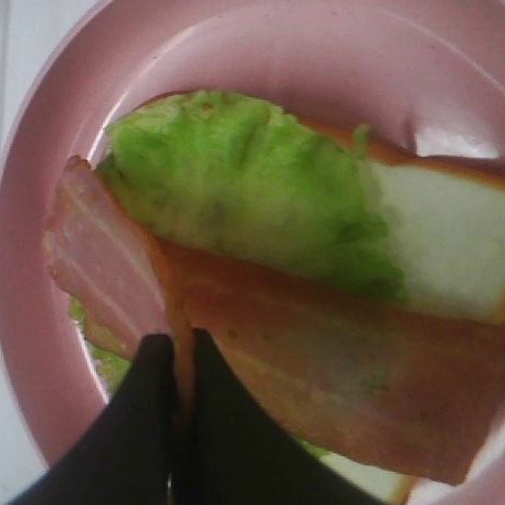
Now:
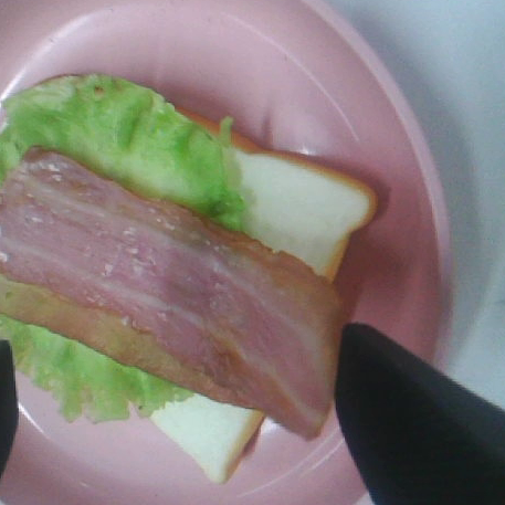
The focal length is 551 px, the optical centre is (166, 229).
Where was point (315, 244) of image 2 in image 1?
[486, 274]
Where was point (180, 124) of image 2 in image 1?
[304, 137]
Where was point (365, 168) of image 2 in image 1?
out of view
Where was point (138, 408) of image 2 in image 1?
hidden
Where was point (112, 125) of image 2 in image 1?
[223, 143]
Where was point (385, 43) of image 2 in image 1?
out of view
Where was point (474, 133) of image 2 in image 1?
out of view
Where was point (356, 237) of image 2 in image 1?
out of view
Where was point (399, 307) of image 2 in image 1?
out of view
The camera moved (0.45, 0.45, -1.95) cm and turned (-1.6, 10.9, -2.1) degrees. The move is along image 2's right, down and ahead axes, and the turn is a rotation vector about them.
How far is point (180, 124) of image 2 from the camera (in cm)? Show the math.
Same point in image 1: (304, 137)
Lens distortion: small
Without the rotation = (304, 137) rotated by (1.6, -10.9, 2.1) degrees = (200, 127)
Parallax in x = 200 − 180 = 20 px
Pixels from centre = 200 − 166 = 34 px
Depth = (focal length × move right − pixels from centre × move ahead) / parallax = (551 × 0.45 − 34 × (-1.95)) / 20 = (247.95 − (-66.3)) / 20 = 314.25 / 20 = 15.7 cm
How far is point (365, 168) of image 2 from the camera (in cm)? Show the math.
Same point in image 1: out of view, so can't triangulate
Depth by eye ≈ 16.3 cm
